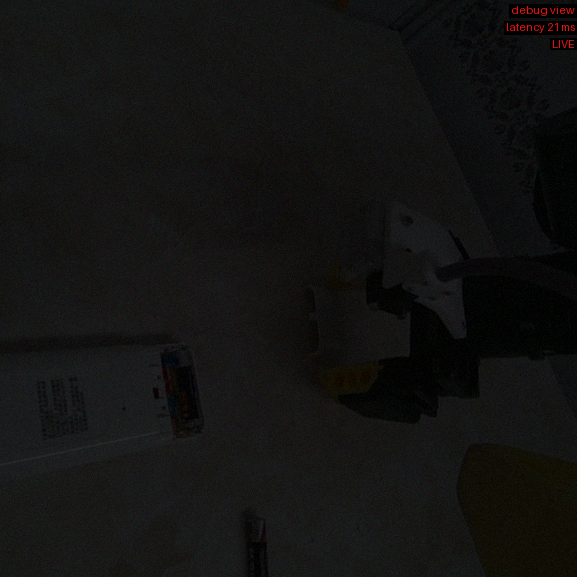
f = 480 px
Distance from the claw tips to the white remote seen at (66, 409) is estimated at 0.138 m.
